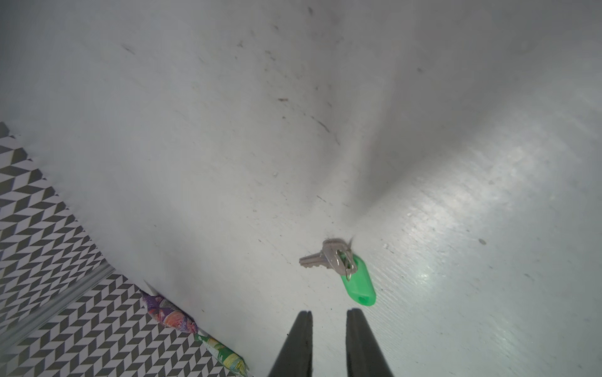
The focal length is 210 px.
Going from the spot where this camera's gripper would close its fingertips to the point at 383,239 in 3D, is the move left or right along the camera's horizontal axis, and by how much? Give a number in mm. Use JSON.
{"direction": "right", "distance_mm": 36}

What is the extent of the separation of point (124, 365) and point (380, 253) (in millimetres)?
815

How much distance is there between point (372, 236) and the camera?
119 mm

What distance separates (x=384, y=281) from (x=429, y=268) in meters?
0.032

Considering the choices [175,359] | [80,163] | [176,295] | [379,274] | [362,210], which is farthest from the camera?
[175,359]

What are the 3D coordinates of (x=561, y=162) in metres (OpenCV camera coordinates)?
(0.078, -0.011, 0.067)

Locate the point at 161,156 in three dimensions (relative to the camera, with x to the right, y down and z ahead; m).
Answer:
(-0.127, -0.031, 0.169)

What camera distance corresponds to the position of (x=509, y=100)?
0.064 meters

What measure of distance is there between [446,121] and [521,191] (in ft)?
0.119

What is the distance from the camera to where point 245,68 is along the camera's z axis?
9.6 cm

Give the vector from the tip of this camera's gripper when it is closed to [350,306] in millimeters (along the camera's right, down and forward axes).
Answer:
(25, 31, 75)

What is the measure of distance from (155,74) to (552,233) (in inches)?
8.03

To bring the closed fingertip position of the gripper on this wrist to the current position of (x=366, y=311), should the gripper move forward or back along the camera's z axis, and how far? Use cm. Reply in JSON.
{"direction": "forward", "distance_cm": 6.9}

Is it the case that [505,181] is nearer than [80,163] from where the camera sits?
Yes

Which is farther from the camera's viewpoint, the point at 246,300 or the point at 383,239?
the point at 246,300

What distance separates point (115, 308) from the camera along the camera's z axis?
0.616 metres

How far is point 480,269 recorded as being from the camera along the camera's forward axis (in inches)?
3.96

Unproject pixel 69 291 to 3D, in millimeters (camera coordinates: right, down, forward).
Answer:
(-707, 246, 595)

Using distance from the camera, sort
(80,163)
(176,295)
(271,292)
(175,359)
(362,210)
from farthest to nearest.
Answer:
(175,359), (176,295), (80,163), (271,292), (362,210)

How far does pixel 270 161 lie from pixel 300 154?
0.022 m

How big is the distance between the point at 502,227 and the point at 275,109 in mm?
109

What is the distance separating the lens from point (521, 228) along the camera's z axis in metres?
0.083

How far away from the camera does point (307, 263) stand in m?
0.159

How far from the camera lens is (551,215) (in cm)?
7.6

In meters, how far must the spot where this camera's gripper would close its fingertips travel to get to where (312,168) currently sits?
0.067

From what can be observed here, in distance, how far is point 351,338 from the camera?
77 millimetres

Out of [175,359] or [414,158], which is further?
[175,359]
